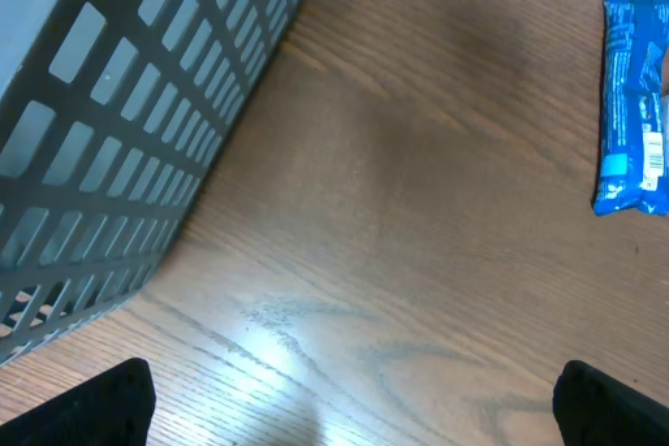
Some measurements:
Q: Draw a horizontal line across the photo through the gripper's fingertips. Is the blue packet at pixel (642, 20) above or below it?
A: above
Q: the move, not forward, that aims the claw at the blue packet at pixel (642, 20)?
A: right 249 millimetres / up 80 millimetres
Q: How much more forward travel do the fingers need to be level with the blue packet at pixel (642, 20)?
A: roughly 333 millimetres
